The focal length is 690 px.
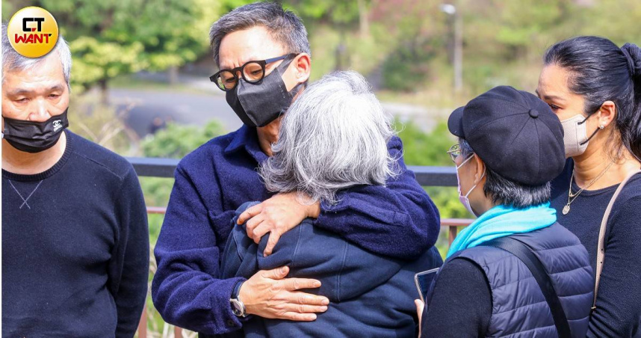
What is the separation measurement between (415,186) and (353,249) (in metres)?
0.32

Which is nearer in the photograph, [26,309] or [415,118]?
[26,309]

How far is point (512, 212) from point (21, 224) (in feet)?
5.24

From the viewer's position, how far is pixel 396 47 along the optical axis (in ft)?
113

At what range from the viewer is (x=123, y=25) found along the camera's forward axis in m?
24.8

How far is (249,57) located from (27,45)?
0.68m

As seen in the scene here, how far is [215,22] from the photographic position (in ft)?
7.45

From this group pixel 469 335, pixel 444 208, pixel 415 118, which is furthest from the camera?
pixel 415 118

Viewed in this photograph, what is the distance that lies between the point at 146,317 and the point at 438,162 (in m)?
5.54

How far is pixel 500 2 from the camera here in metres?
35.0

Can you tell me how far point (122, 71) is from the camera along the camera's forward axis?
2552 centimetres

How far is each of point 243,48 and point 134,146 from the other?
10157mm

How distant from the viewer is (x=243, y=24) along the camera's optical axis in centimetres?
225

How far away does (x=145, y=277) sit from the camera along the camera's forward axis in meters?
2.63

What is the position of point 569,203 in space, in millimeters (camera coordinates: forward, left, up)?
(2322, -838, -114)

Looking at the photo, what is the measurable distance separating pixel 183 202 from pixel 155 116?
85.1ft

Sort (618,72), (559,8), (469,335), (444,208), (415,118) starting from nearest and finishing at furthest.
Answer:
(469,335)
(618,72)
(444,208)
(415,118)
(559,8)

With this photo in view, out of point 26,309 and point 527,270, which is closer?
point 527,270

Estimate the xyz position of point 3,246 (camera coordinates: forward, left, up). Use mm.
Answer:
(2307, 1059, -258)

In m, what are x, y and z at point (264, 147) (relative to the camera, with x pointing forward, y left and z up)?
(2.32, 0.19, 0.07)

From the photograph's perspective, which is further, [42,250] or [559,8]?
[559,8]

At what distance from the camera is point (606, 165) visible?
2.29 m

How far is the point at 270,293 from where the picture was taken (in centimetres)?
186
